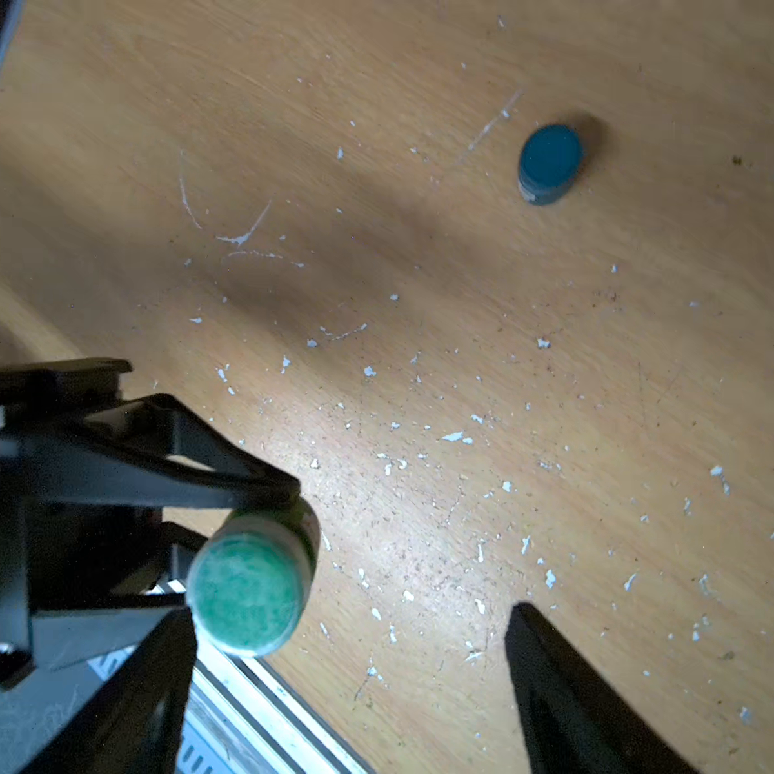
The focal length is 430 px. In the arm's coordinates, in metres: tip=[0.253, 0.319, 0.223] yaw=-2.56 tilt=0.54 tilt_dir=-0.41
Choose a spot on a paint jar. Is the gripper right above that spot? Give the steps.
Paint jar: at (251, 571)
Going straight down, the gripper lands at: (438, 455)
Gap right in the image ≈ -0.029 m
Gap up in the image ≈ 0.003 m
Image right, in the arm's axes = (cos(yaw), sin(yaw)) = (cos(-2.56), sin(-2.56)) = (-0.836, -0.549)
Image up, in the arm's axes = (-sin(yaw), cos(yaw)) = (0.549, -0.836)
Move = gap right · image right + gap up · image up = -0.029 · (-0.836, -0.549) + 0.003 · (0.549, -0.836) = (0.026, 0.013) m
New position = tip + move = (0.253, 0.319) + (0.026, 0.013) = (0.279, 0.332) m
Length of the move = √(0.026² + 0.013²) = 0.029 m
Lined up (within 0.02 m)? 0.029 ≥ 0.02, so no
